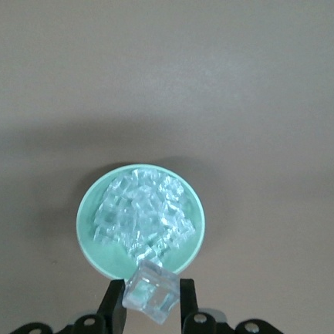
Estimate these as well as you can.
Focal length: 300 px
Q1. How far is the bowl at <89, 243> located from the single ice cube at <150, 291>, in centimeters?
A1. 18 centimeters

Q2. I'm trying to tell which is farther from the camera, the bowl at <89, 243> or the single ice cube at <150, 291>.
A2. the bowl

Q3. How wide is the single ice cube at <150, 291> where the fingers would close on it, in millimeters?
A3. 30 millimeters

